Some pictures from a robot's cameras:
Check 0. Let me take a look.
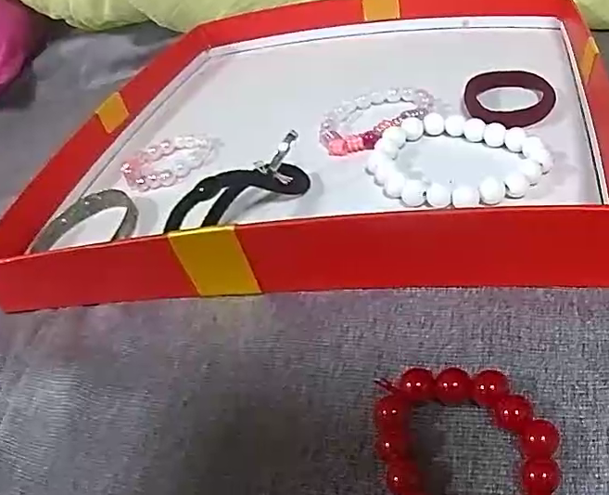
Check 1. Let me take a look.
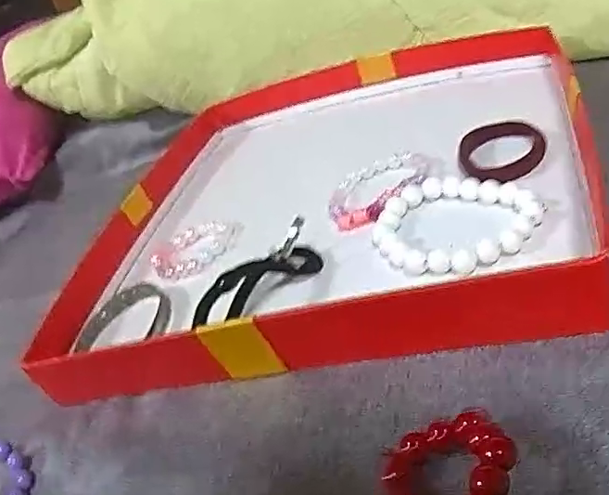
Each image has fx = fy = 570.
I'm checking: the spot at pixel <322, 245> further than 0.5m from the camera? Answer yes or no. No.
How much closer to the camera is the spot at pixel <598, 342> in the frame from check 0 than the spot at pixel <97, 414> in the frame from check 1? 0.104m.
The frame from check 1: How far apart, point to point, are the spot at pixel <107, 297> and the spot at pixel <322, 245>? 0.139m.
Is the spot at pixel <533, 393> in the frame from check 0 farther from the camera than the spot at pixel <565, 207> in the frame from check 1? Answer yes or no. No.
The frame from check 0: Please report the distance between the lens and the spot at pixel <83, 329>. 0.210m.
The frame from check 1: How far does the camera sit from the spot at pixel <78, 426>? 0.244m.
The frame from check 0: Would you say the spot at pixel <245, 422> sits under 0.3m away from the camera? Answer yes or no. Yes.
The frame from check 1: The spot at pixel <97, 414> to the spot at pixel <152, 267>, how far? 0.102m.
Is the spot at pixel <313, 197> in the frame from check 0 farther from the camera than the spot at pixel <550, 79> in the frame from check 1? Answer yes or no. No.
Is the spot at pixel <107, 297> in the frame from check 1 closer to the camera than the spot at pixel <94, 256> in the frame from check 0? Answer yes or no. No.
